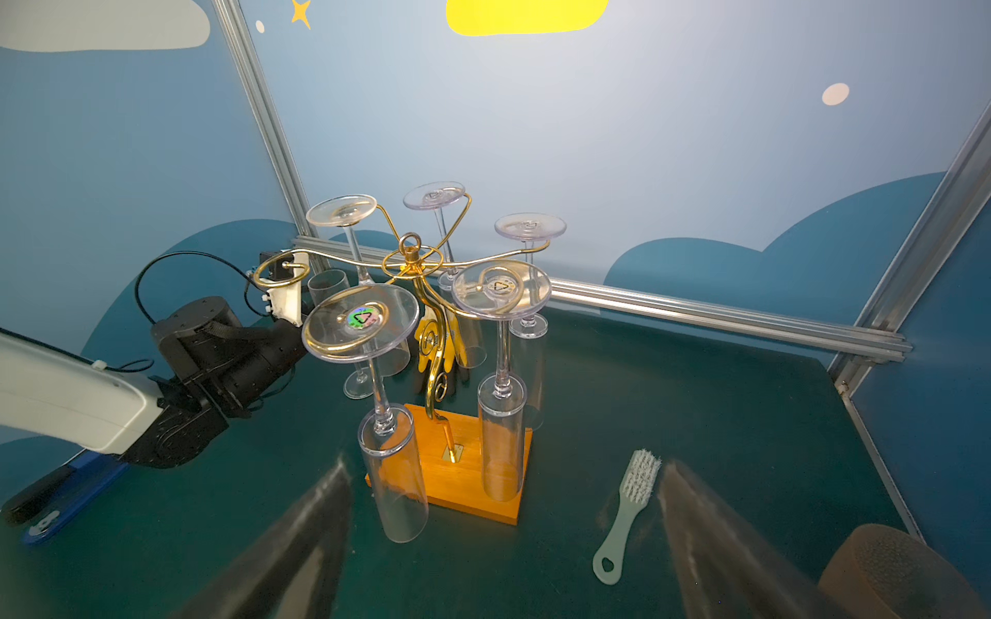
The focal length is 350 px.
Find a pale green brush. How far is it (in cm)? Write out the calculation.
Pixel: (627, 515)
Opposite edges: (602, 581), (650, 451)
Size in the image = √((650 - 602)² + (581 - 451)²) = 139 px
Real size ≈ 16.3 cm
Depth = focal length · real size / size in the image = 350 · 16.3 / 139 = 41.0 cm
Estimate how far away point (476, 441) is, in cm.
50.9
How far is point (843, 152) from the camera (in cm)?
48.0
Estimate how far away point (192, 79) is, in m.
0.673
